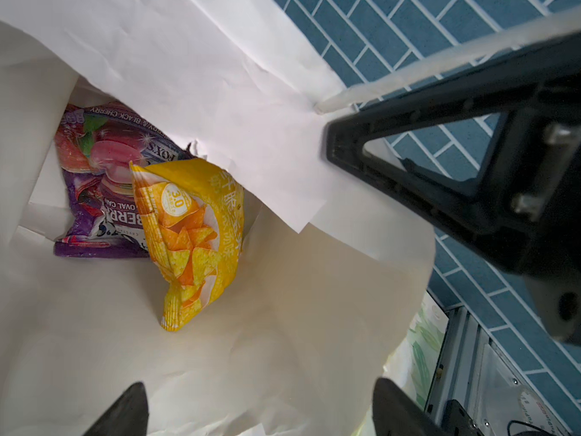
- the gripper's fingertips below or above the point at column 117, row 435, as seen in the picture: above
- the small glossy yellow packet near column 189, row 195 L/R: left
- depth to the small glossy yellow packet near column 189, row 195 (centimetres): 20.8
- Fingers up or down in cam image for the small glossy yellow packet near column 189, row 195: up
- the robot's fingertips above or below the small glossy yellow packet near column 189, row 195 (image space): below
